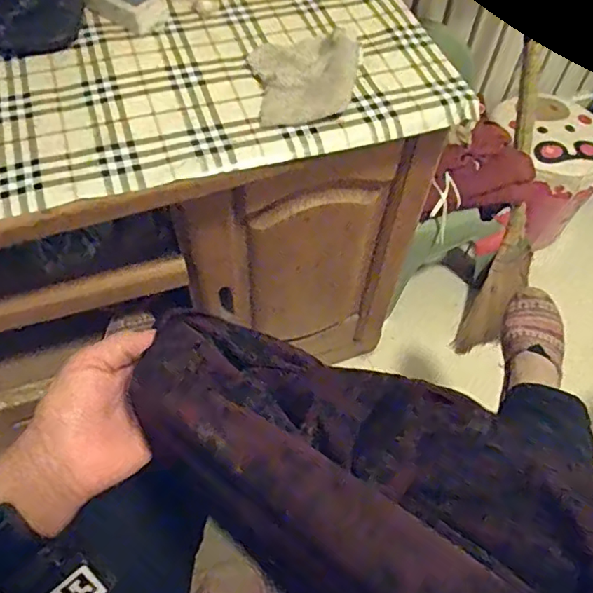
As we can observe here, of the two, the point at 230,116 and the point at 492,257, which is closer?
the point at 230,116

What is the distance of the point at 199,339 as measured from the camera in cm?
35.6

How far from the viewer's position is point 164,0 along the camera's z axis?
71.1 cm

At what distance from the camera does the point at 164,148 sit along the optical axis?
0.585 meters

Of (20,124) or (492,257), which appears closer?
(20,124)

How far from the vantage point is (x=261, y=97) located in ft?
2.072

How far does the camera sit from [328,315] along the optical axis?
100.0cm

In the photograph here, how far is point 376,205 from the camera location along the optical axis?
78.3 cm

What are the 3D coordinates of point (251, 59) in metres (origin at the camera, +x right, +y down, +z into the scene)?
(-0.054, -0.287, 0.661)

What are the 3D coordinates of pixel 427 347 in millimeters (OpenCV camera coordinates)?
(301, 116, 1248)

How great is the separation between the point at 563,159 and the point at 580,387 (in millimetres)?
532

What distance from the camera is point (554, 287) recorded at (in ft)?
4.980

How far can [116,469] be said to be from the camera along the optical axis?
13.33 inches

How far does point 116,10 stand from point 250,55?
0.188m

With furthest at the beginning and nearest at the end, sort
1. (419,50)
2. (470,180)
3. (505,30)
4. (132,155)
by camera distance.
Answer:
(505,30), (470,180), (419,50), (132,155)

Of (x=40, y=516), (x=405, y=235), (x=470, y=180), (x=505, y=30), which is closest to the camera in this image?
(x=40, y=516)

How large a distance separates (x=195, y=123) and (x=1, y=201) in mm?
216

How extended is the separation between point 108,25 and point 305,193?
0.330 m

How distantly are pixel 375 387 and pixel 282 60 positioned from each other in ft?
1.514

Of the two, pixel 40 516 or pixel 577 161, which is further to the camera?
pixel 577 161

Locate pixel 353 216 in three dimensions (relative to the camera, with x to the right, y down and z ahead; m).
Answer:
(0.083, -0.117, 0.791)

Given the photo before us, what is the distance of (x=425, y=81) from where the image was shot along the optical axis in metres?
0.664

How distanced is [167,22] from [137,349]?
20.69 inches
